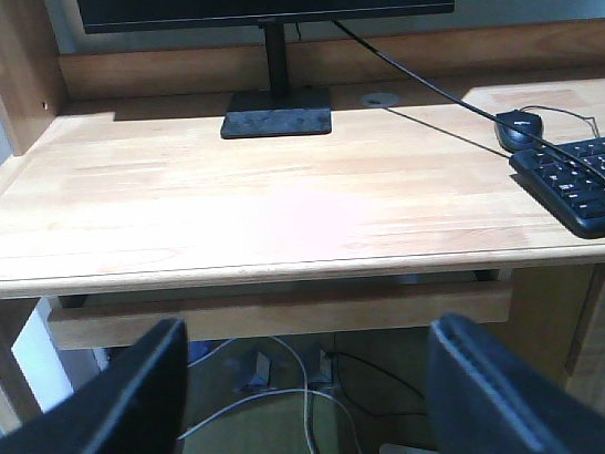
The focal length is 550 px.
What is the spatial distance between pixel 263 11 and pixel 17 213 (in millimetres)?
431

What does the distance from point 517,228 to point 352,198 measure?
19.4 cm

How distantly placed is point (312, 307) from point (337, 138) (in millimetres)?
297

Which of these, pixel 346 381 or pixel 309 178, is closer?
pixel 309 178

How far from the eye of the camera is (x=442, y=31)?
0.966m

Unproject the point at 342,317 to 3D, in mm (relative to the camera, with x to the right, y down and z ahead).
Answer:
(47, 105, 638)

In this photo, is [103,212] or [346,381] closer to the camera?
[103,212]

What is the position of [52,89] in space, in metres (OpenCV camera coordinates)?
(-0.425, -0.235, 0.949)

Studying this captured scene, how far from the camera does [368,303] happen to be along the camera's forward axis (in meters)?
0.627

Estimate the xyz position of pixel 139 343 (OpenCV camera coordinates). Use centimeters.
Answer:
(-2.9, 2.1, 10.0)

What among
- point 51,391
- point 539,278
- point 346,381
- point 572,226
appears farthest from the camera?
point 346,381

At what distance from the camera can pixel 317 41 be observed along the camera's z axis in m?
0.970

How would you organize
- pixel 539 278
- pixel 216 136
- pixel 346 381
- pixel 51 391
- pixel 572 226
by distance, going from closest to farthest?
pixel 572 226, pixel 539 278, pixel 216 136, pixel 51 391, pixel 346 381

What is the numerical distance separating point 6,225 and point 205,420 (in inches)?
31.92

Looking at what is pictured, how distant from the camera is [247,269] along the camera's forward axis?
0.586 meters

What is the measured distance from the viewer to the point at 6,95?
79.8 cm

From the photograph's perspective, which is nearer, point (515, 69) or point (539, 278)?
point (539, 278)

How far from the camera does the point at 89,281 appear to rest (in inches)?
23.08

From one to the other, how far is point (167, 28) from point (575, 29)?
697 mm

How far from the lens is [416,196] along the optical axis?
2.212 ft

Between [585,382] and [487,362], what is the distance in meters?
0.731

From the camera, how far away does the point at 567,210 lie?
592mm

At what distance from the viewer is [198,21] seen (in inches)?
31.65
